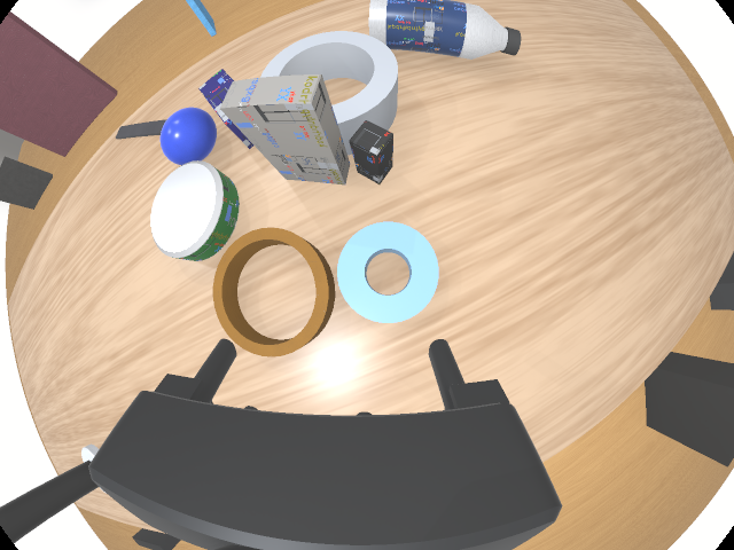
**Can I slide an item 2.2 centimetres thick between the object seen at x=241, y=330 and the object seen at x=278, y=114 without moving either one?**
Yes.

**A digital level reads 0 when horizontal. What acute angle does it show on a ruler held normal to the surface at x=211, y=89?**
90 degrees.

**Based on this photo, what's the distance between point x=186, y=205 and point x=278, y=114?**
12.5 centimetres.

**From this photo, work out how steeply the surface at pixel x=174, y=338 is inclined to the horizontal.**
0 degrees.

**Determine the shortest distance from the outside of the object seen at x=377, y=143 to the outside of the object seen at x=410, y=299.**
3.5 centimetres.

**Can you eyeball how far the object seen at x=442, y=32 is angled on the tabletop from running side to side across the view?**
7 degrees.

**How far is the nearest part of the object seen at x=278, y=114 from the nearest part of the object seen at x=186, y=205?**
4.4 centimetres.

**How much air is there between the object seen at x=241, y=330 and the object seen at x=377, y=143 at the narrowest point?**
6.8 centimetres.

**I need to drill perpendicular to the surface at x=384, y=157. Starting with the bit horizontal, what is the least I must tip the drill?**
0 degrees.

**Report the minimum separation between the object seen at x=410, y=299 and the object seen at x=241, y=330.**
0.6 centimetres.

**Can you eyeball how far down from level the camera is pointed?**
85 degrees.

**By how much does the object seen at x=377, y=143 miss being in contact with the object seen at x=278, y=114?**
0.7 centimetres.

